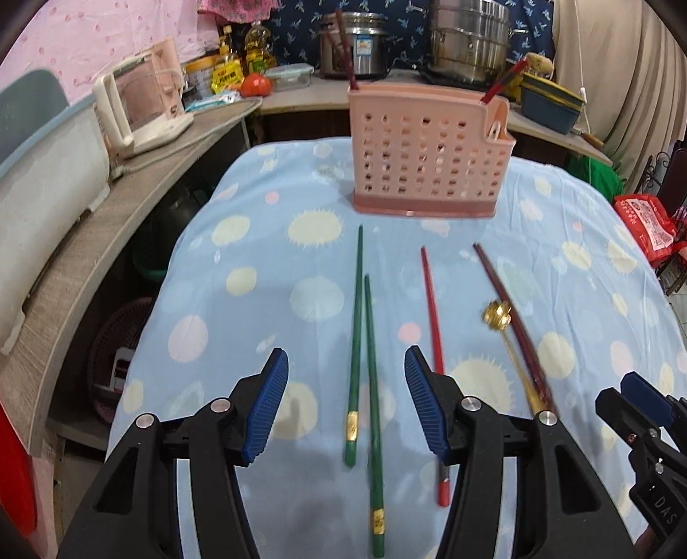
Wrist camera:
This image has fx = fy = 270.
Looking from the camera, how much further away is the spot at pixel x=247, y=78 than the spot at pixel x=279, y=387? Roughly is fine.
~536 mm
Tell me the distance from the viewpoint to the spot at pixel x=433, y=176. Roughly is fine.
~273 mm
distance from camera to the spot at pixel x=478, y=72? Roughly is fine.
~579 mm
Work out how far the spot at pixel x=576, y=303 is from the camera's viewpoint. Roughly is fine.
~217 mm
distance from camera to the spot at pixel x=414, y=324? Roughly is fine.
~224 mm
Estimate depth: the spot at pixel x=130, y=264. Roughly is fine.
~538 mm
